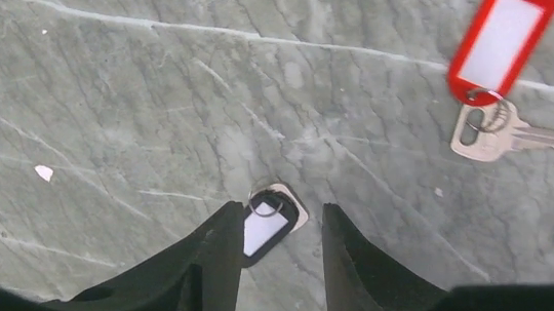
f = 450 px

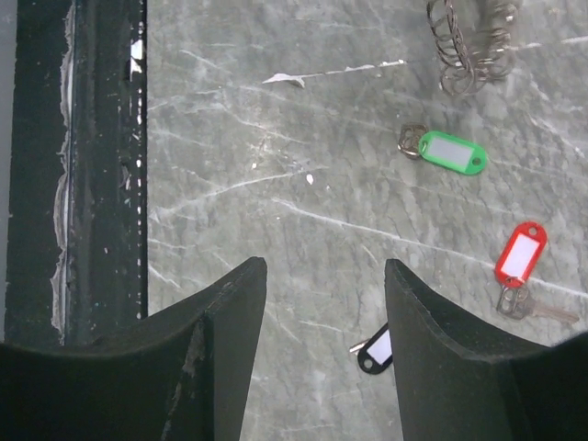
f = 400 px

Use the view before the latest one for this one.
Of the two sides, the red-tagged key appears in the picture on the right.
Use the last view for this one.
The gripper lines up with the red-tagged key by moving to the right.
